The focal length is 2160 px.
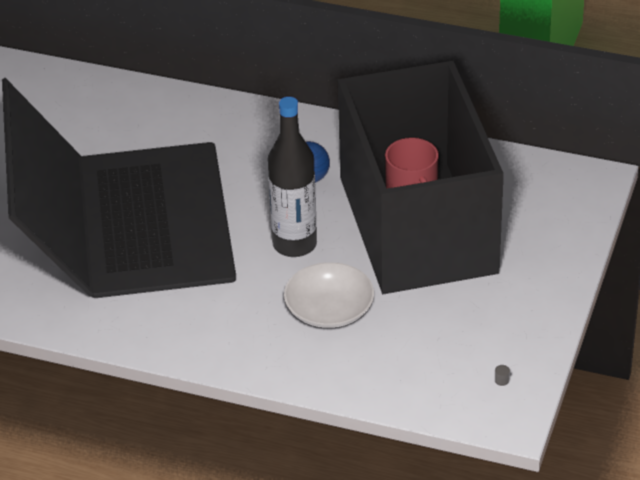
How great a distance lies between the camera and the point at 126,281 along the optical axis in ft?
11.669

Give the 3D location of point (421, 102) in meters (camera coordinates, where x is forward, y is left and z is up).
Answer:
(3.663, -0.173, 0.234)

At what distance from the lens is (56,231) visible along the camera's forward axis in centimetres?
352.6

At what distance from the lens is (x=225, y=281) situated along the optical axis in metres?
3.558

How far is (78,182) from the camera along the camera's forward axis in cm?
372.2

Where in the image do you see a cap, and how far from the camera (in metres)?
[502,375], 3.360 metres

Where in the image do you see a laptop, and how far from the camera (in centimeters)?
(117, 208), 369.0 centimeters

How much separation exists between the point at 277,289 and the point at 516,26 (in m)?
1.356

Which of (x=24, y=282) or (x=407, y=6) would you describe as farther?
(x=407, y=6)

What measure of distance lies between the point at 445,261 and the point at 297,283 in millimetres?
245

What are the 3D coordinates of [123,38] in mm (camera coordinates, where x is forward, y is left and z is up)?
(4060, 370, 380)

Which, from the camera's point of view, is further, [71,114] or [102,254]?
[71,114]

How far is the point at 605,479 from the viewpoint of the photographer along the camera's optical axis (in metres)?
4.044

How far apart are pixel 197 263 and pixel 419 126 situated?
0.456 meters

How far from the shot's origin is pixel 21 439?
4.157m

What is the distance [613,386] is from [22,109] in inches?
51.94

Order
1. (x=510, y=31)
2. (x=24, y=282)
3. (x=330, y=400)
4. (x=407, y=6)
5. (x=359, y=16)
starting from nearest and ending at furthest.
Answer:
(x=330, y=400), (x=24, y=282), (x=359, y=16), (x=510, y=31), (x=407, y=6)

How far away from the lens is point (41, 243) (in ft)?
11.312

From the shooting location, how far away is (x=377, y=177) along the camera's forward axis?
3.416 m
